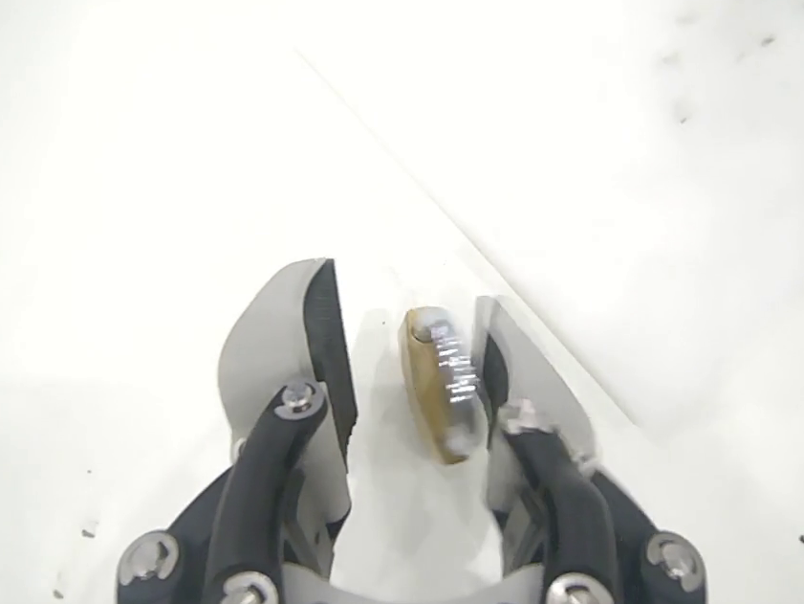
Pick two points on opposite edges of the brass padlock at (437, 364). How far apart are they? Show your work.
True size ≈ 4.1 cm
Edge pixels: (425, 308), (460, 463)
Size in pixels = √((460 - 425)² + (463 - 308)²) = 159 px
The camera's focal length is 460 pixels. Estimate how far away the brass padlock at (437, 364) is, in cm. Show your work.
Depth = focal length · true size / size in pixels = 460 · 4.1 / 159 = 11.9 cm
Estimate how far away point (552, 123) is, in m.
0.173
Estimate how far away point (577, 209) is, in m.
0.168
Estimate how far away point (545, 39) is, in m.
0.178
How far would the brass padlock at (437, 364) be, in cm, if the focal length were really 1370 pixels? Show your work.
Depth = focal length · true size / size in pixels = 1370 · 4.1 / 159 = 35.3 cm
